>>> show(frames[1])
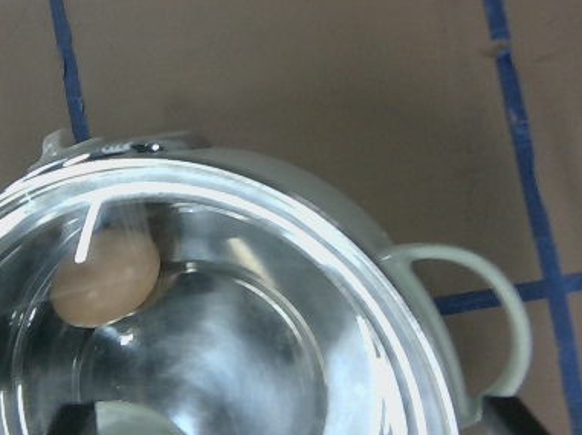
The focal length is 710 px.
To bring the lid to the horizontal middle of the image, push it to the right.
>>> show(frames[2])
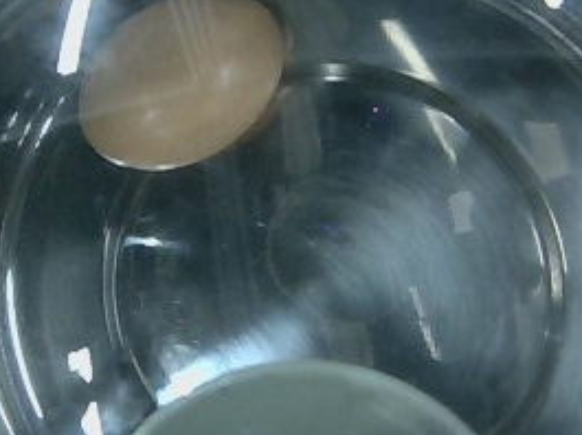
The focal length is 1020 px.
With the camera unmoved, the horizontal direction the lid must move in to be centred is left.
